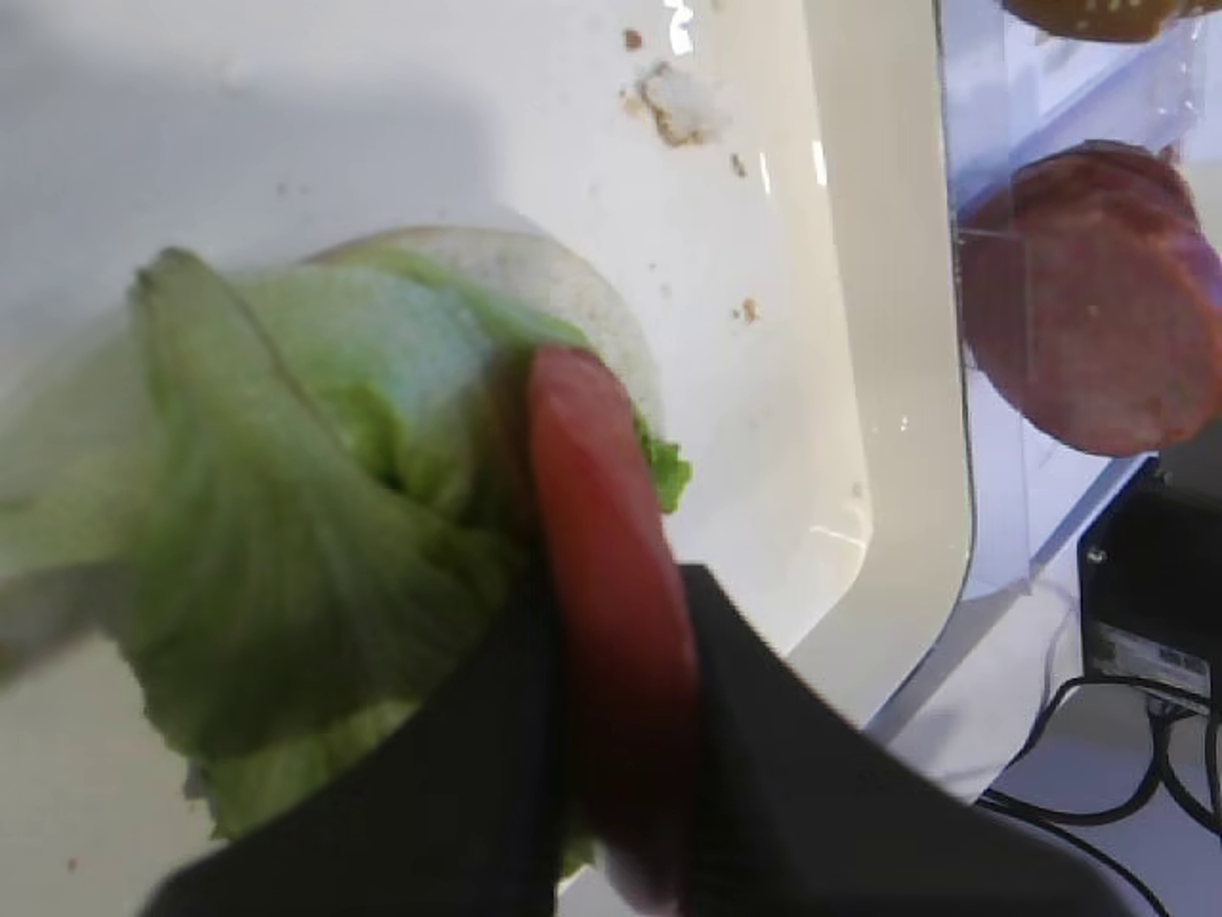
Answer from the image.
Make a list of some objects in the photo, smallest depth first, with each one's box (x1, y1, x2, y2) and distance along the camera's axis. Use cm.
1. green lettuce leaf: [0, 245, 588, 837]; 10.6 cm
2. round bread slice: [313, 227, 663, 434]; 14.3 cm
3. white tray: [0, 0, 970, 917]; 19.0 cm
4. clear plastic container: [939, 0, 1205, 598]; 25.3 cm

